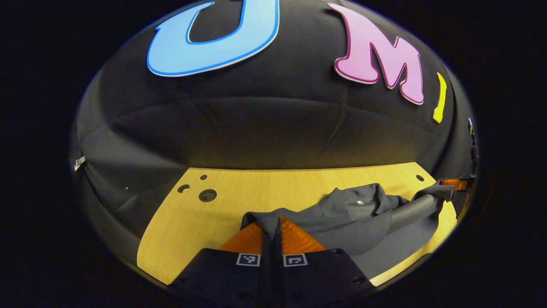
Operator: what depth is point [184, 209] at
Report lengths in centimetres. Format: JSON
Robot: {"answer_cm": 28.4}
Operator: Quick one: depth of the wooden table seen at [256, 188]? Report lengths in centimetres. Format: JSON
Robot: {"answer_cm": 37.3}
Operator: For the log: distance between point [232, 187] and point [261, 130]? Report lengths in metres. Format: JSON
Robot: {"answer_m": 0.202}
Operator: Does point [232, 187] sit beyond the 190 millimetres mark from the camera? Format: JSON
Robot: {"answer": true}
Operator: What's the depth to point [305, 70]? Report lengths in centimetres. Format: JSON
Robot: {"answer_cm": 20.2}
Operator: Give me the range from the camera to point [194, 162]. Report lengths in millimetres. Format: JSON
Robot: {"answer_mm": 401}
